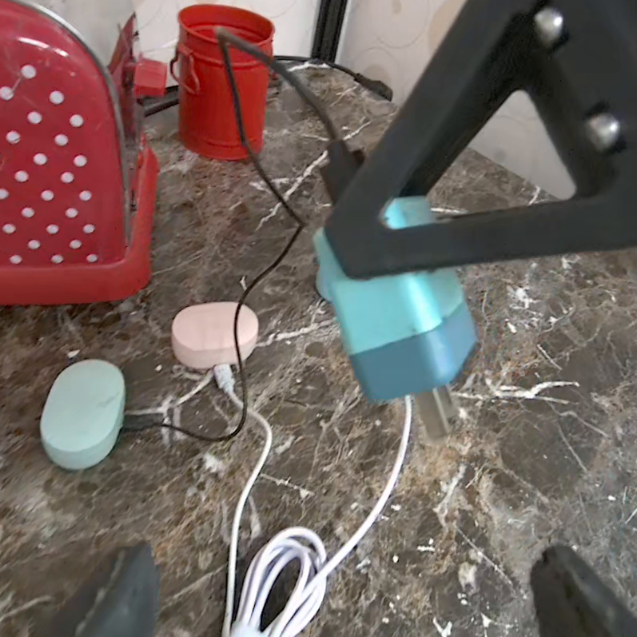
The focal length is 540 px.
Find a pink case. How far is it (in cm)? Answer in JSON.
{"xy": [215, 333], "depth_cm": 36.8}
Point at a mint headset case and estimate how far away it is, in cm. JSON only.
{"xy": [82, 413], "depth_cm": 30.5}
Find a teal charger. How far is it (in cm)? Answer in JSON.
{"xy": [396, 324], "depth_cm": 13.2}
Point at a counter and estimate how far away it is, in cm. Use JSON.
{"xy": [616, 373], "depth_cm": 46.6}
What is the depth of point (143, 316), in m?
0.397
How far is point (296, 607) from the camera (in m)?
0.263
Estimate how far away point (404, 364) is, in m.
0.134
